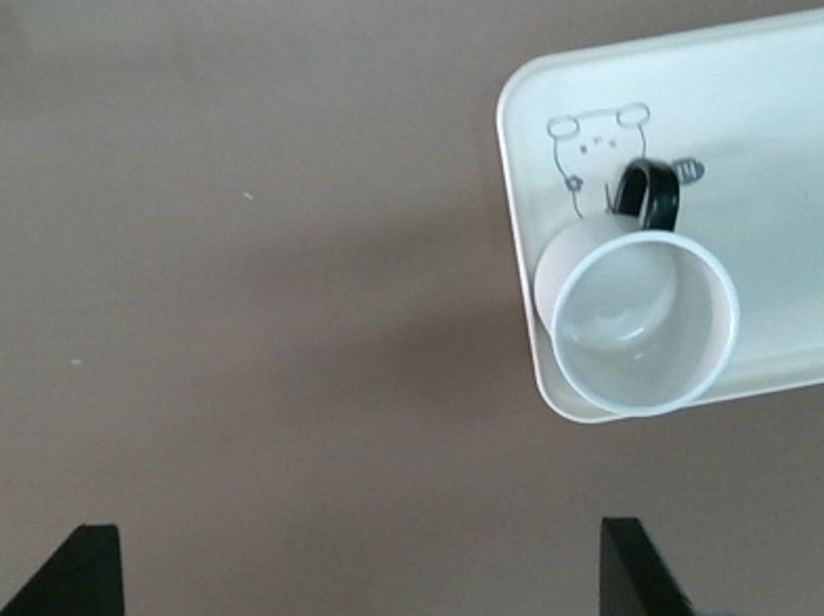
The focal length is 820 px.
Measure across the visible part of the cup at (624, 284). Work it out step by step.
Real size ≈ 11.1 cm
Endpoints: (589, 218), (687, 403)
Size in pixels = sqrt((687 - 589)^2 + (403 - 218)^2) = 209 px
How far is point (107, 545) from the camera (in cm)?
14.5
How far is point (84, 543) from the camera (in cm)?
14.0
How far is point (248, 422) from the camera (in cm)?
49.8
